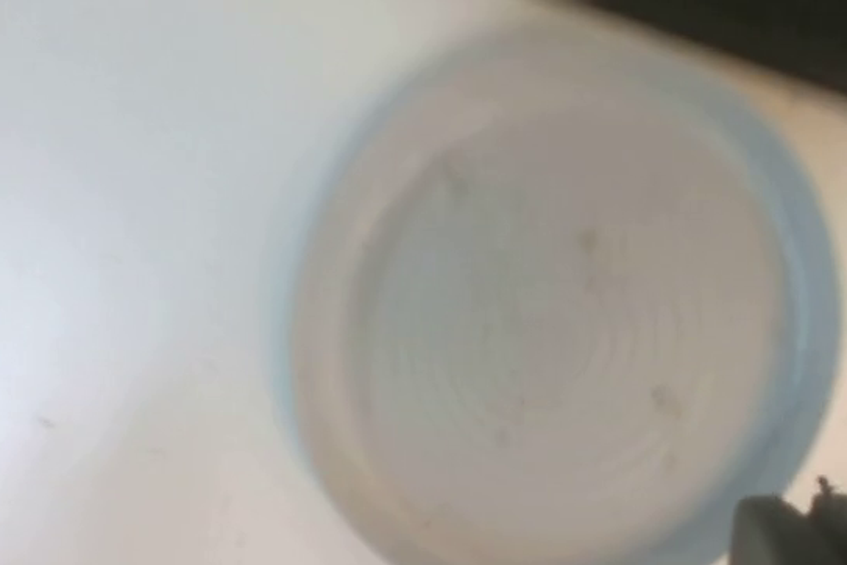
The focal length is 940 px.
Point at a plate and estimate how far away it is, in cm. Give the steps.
Pixel: (565, 328)
Edges: (316, 218), (810, 440)
Size in pixels = √((810 - 316)² + (440 - 218)²) = 542 px
Physical size ≈ 18.7 cm
Depth = focal length · physical size / size in pixels = 940 · 18.7 / 542 = 32.4 cm
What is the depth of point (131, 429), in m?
0.372
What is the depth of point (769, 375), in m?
0.297
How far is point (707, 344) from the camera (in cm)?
30.5
